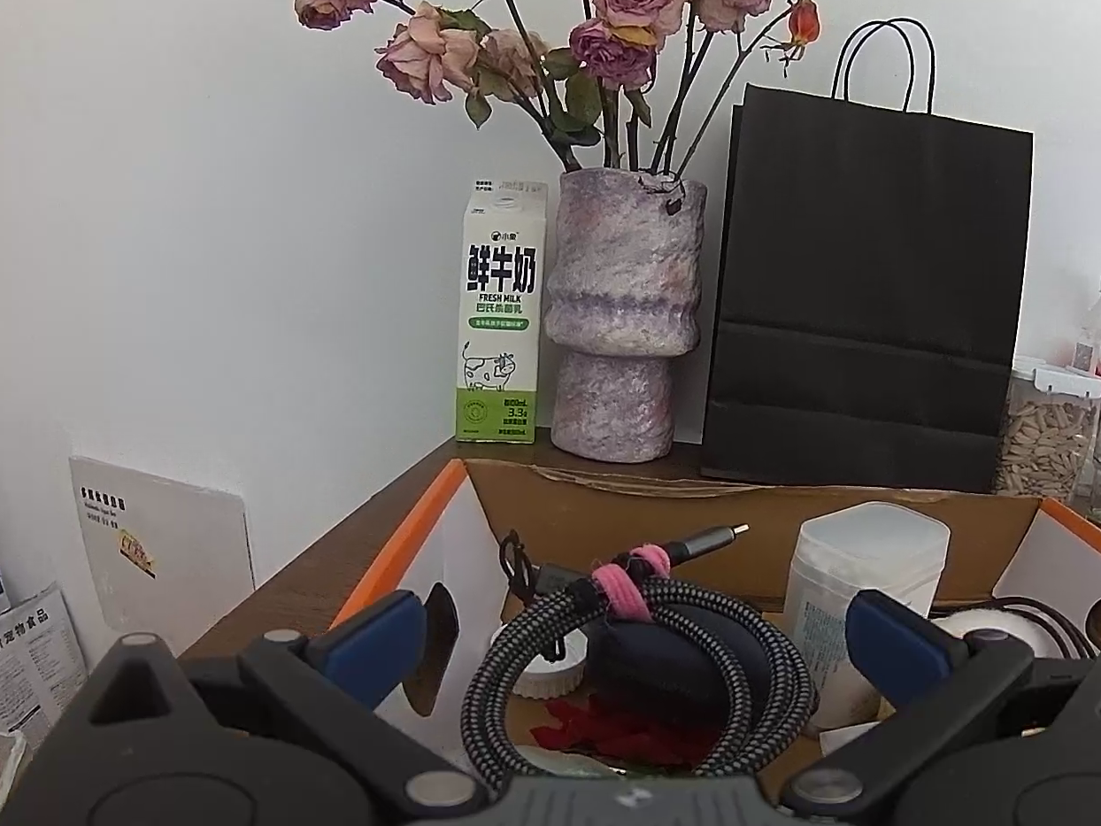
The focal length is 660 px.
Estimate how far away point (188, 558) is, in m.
0.804
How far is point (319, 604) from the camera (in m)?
0.307
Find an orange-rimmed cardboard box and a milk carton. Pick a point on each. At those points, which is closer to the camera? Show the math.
Orange-rimmed cardboard box: pixel (1012, 544), depth ≈ 34.3 cm
Milk carton: pixel (506, 221), depth ≈ 54.4 cm
Depths: 34.3 < 54.4
Closer: orange-rimmed cardboard box
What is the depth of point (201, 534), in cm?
79.0
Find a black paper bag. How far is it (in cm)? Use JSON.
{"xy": [874, 229], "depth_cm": 49.8}
